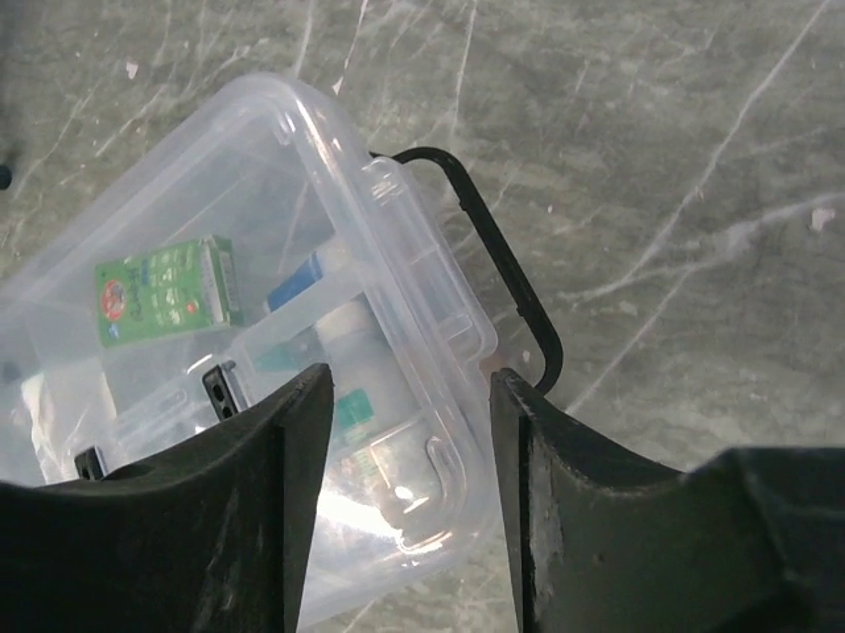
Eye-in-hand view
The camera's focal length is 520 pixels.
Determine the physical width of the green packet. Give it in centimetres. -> about 3.1 cm
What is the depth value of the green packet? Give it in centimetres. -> about 18.5 cm
